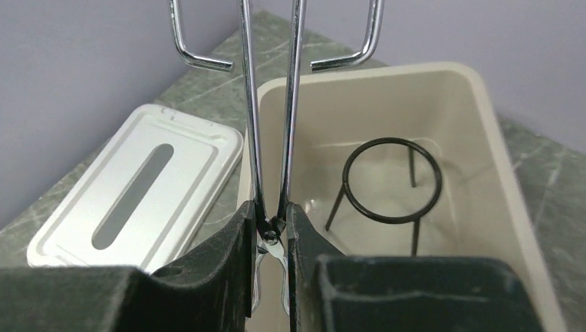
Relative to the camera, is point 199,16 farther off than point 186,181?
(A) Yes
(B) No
A
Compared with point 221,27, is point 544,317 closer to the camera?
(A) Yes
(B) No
A
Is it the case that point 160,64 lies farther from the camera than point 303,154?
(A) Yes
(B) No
A
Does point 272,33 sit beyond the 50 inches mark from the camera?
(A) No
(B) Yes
A
